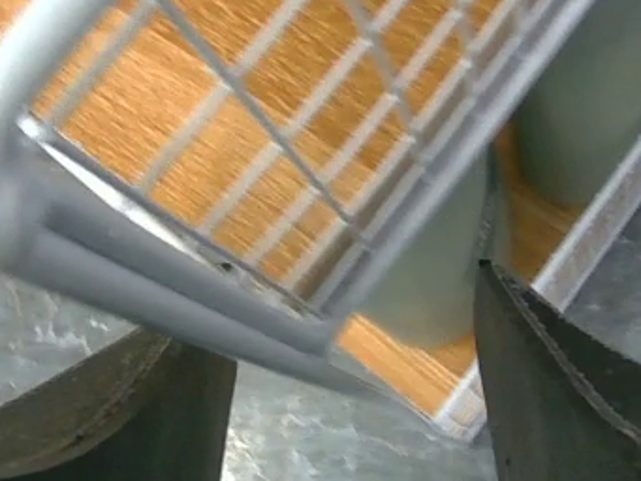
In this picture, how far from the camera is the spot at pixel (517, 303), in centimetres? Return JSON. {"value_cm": 11.8}
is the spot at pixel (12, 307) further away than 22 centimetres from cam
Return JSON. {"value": true}
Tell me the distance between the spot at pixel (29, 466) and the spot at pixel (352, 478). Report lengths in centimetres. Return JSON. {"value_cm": 30.4}
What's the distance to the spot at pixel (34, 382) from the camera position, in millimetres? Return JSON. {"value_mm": 412}
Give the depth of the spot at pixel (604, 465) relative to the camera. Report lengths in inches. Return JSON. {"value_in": 2.7}
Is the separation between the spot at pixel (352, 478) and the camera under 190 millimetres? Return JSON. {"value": false}
